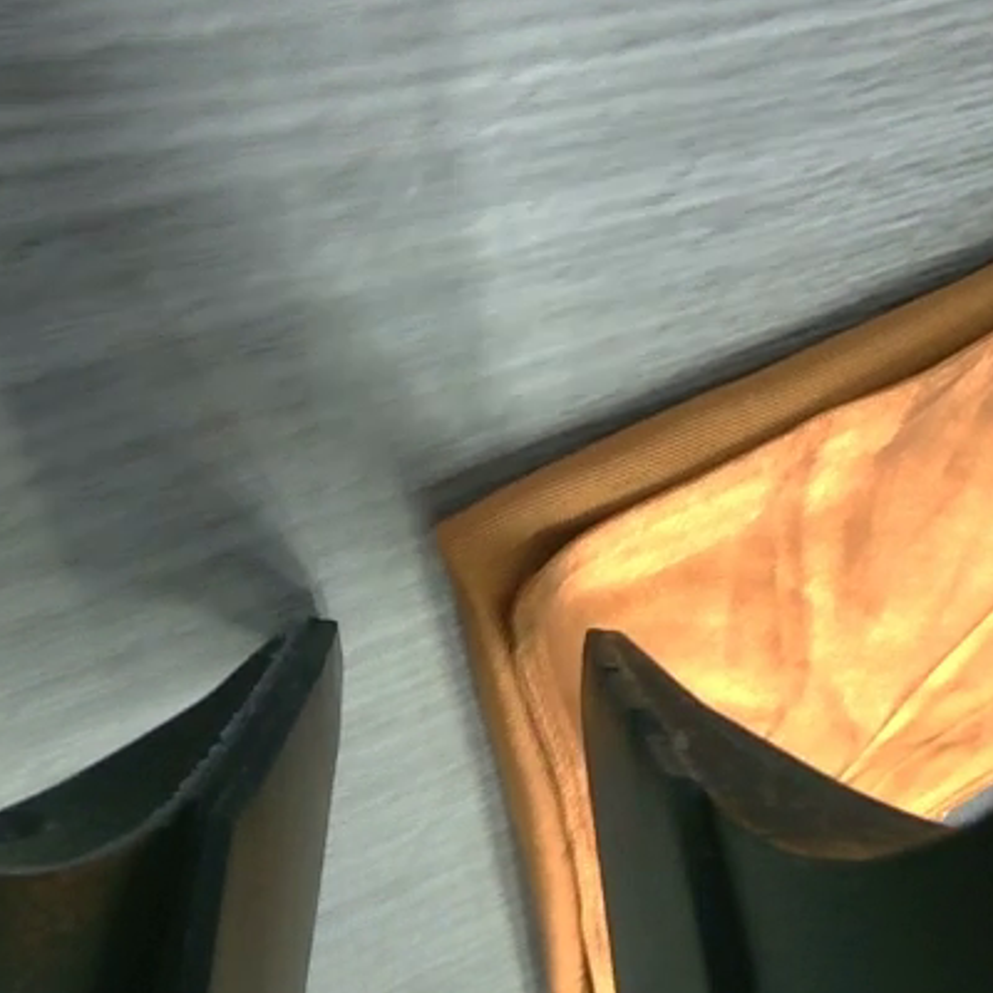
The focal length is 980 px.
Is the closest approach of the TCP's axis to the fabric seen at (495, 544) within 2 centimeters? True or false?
True
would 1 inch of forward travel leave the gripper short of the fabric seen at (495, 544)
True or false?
False
